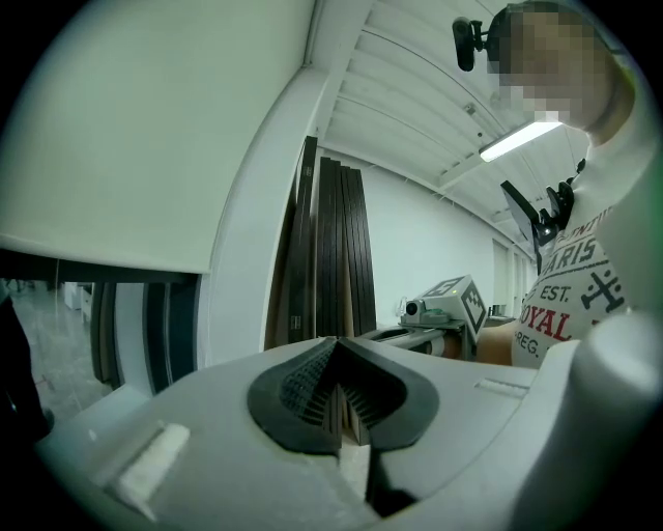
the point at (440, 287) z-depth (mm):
191
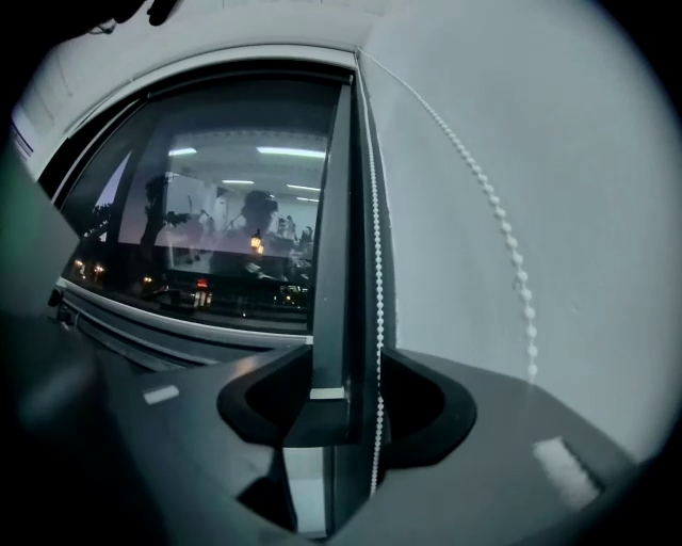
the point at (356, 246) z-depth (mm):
174
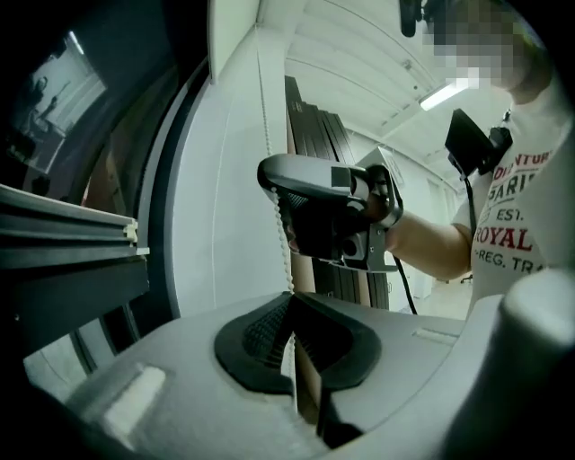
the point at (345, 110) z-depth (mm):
1589
